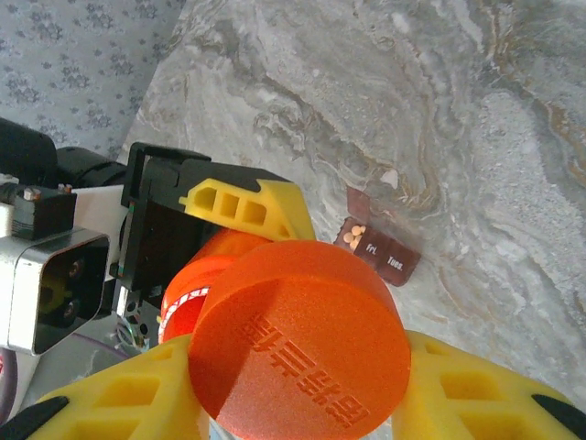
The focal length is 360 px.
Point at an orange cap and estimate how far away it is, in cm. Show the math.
Pixel: (299, 353)
Edges: (192, 340), (406, 340)
Span in pixels = 406 − 192 = 214 px
Physical span ≈ 4.6 cm
Distance = focal length × physical span ÷ span in pixels = 360 × 4.6 ÷ 214 = 7.7 cm
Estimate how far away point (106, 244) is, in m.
0.158
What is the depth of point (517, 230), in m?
0.313
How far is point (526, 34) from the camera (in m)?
0.328
